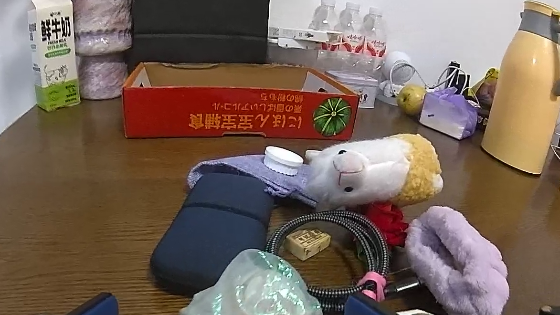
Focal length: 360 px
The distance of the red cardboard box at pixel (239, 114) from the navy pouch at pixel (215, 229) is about 10.2 inches.
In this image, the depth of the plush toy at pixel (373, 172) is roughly 9.7 inches.
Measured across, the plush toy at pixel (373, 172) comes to 1.9 inches.
